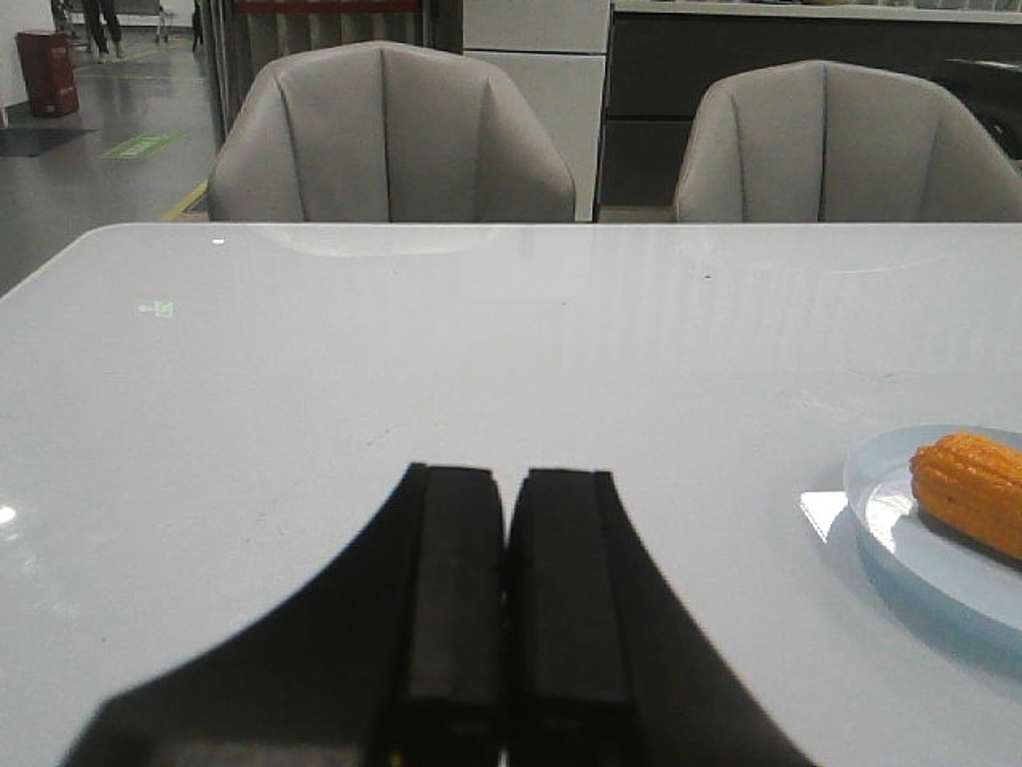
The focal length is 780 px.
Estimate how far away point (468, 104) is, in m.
1.143
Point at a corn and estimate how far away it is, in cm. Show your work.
Pixel: (966, 478)
Edge pixels: (966, 433), (966, 534)
Size in pixels = 534 − 433 = 101 px
Actual size ≈ 5.1 cm
Depth = focal length × actual size / size in pixels = 780 × 5.1 / 101 = 39.4 cm
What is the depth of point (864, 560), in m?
0.384
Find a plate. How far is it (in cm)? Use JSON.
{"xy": [981, 584], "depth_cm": 36.9}
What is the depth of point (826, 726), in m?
0.299
